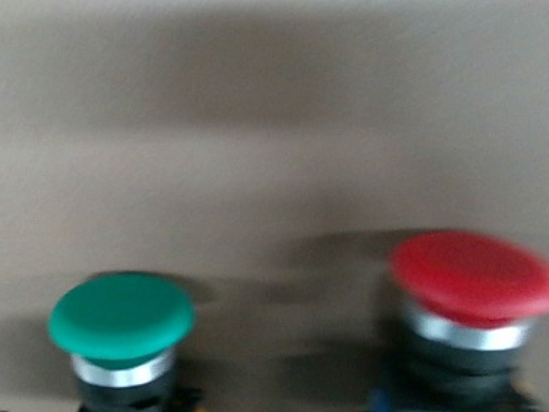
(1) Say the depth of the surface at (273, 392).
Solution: 180 millimetres
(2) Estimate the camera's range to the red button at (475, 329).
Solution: 138 millimetres
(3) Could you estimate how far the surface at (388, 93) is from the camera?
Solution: 154 millimetres
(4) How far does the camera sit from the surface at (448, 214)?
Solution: 163 millimetres
